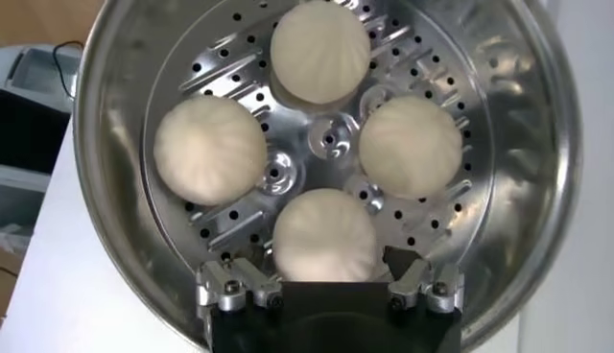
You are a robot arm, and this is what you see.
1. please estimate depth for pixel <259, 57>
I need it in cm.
25.5 centimeters.
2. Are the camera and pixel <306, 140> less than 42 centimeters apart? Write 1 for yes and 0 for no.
1
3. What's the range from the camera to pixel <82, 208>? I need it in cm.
36.5 centimeters.
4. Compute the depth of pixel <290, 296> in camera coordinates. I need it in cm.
15.6 centimeters.
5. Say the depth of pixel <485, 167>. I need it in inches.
10.0 inches.
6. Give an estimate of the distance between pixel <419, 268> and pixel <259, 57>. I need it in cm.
19.7 centimeters.
